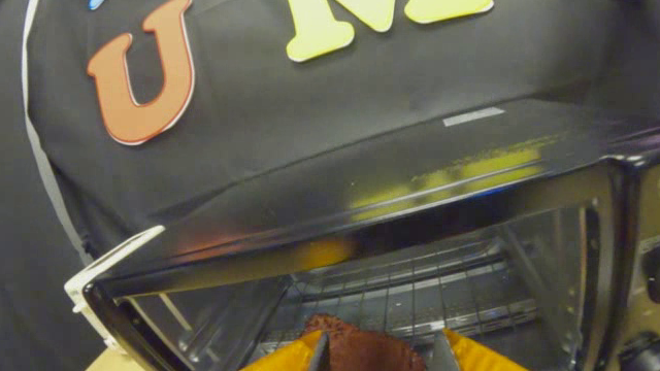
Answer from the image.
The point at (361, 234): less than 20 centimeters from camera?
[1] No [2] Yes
2
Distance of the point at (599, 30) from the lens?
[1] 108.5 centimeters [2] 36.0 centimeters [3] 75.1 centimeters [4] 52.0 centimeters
2
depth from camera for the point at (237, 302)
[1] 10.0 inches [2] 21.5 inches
1
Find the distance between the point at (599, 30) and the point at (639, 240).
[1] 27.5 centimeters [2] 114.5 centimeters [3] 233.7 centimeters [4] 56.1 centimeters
4
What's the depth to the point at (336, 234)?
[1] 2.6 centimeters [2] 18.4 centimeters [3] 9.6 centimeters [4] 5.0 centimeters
3
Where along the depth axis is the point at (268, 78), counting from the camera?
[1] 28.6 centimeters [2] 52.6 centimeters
2
